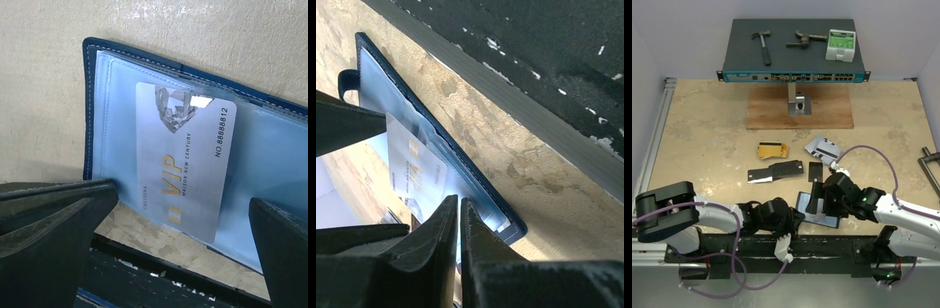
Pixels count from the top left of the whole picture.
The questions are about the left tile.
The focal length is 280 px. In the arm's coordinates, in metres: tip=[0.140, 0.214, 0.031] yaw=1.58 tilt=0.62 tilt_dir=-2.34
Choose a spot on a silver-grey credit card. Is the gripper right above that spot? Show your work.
Silver-grey credit card: pixel (187, 160)
Spot straight below the gripper: (181, 196)
Offset right in the image ≈ 0.004 m
Offset up in the image ≈ 0.024 m
Image right, in the arm's axes = (cos(yaw), sin(yaw)) = (cos(1.58), sin(1.58)) = (-0.009, 1.000)
Image up, in the arm's axes = (-sin(yaw), cos(yaw)) = (-1.000, -0.009)
Move = offset right * image right + offset up * image up = 0.004 * (-0.009, 1.000) + 0.024 * (-1.000, -0.009) = (-0.024, 0.004) m
Target = tip + move = (0.140, 0.214) + (-0.024, 0.004) = (0.116, 0.218) m
Length of the move = sqrt((-0.024)^2 + 0.004^2) = 0.024 m
Lined up (within 0.02 m)? 0.024 >= 0.02, so no
